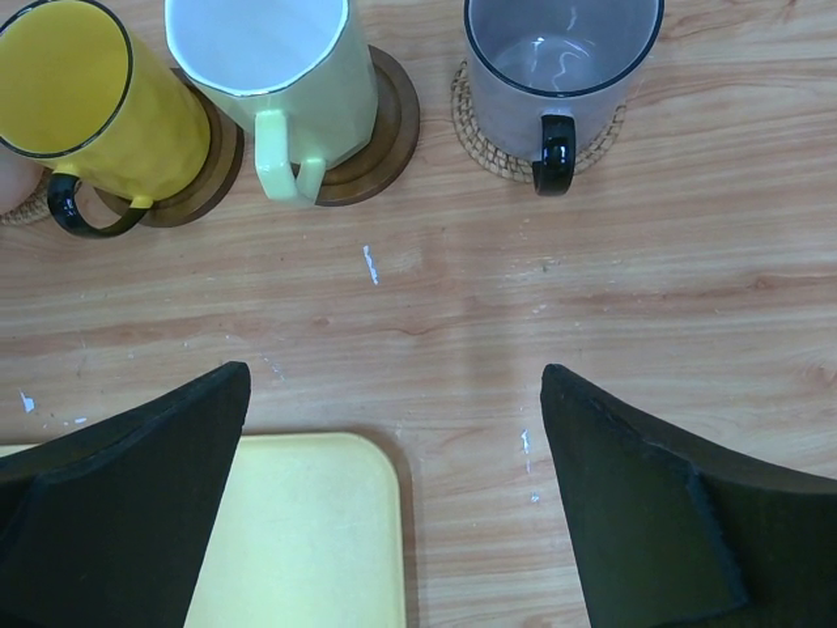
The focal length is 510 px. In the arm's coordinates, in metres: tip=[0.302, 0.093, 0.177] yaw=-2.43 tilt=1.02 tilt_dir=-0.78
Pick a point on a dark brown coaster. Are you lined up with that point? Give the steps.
Dark brown coaster: at (375, 166)
Going straight down, the gripper lands at: (437, 383)
Error right in the image ≈ -0.037 m
Error up in the image ≈ 0.133 m
Image right, in the arm's axes = (cos(yaw), sin(yaw)) = (cos(-2.43), sin(-2.43)) = (-0.757, -0.653)
Image up, in the arm's axes = (-sin(yaw), cos(yaw)) = (0.653, -0.757)
Move = error right · image right + error up · image up = -0.037 · (-0.757, -0.653) + 0.133 · (0.653, -0.757) = (0.115, -0.077) m
Goal = tip + move = (0.302, 0.093) + (0.115, -0.077) = (0.417, 0.016) m
Length of the move = √(0.115² + (-0.077)²) = 0.138 m
Lined up (within 0.02 m)? 0.138 ≥ 0.02, so no
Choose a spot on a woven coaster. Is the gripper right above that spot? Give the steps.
Woven coaster: at (498, 162)
Going straight down, the gripper lands at: (437, 383)
Error right in the image ≈ 0.040 m
Error up in the image ≈ 0.135 m
Image right, in the arm's axes = (cos(yaw), sin(yaw)) = (cos(-2.43), sin(-2.43)) = (-0.757, -0.653)
Image up, in the arm's axes = (-sin(yaw), cos(yaw)) = (0.653, -0.757)
Move = error right · image right + error up · image up = 0.040 · (-0.757, -0.653) + 0.135 · (0.653, -0.757) = (0.058, -0.128) m
Goal = tip + move = (0.302, 0.093) + (0.058, -0.128) = (0.360, -0.035) m
Length of the move = √(0.058² + (-0.128)²) = 0.141 m
Lined up (within 0.02 m)? 0.141 ≥ 0.02, so no
